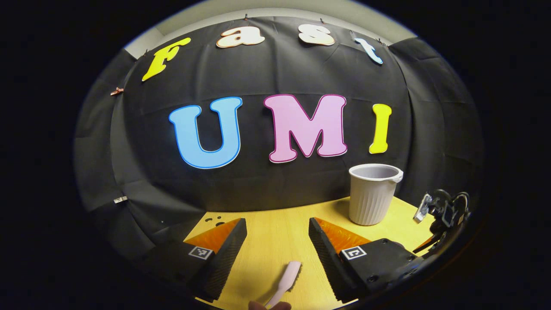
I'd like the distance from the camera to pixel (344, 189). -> 23.8 inches
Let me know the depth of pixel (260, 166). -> 21.0 inches
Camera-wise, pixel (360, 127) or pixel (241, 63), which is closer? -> pixel (241, 63)
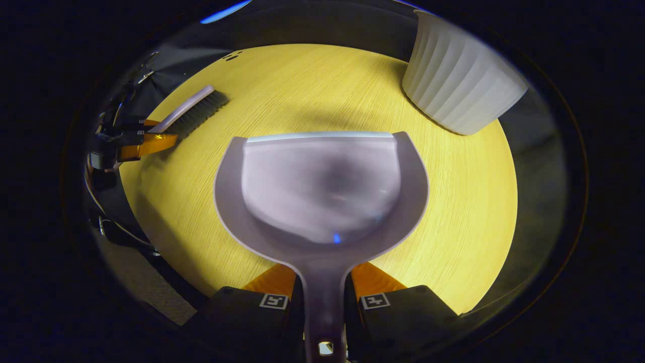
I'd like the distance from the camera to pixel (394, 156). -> 6.6 inches
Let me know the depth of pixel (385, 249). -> 4.3 inches
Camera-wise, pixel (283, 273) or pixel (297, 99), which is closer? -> pixel (283, 273)
